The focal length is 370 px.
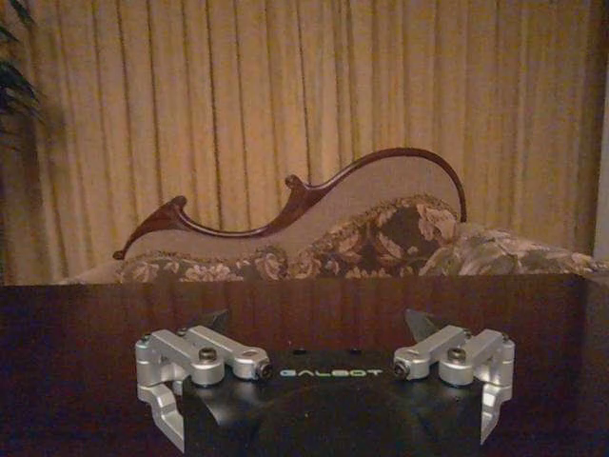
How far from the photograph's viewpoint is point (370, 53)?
2168mm

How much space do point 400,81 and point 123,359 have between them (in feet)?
7.274

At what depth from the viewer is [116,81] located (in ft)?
7.301

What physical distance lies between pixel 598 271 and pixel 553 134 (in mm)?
1659

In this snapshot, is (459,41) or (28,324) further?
(459,41)

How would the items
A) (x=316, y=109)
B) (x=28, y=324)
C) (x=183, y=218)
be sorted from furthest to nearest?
1. (x=316, y=109)
2. (x=183, y=218)
3. (x=28, y=324)

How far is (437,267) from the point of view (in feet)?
3.856

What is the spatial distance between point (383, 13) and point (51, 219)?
2.386 meters

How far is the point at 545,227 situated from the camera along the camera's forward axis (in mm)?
2279

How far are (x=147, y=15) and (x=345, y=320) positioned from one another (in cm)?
239.2

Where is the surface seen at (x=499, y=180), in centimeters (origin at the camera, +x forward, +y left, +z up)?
(226.6, -122.1, 30.8)

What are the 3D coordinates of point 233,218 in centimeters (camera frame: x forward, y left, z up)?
(234.6, 41.7, 7.7)

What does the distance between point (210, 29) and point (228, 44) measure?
13.4cm

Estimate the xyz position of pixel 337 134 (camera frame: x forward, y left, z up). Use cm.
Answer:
(221.8, -22.3, 57.2)

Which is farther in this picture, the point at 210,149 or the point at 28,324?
the point at 210,149

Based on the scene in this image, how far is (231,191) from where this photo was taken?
2.317m

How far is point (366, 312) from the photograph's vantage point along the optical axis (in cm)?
47.2

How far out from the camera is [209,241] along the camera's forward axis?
1781mm

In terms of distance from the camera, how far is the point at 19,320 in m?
0.486

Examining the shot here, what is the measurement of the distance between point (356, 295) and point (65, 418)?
0.363 meters

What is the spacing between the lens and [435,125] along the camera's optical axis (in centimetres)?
222.3

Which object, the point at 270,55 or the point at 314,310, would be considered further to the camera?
the point at 270,55

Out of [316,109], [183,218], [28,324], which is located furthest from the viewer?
[316,109]
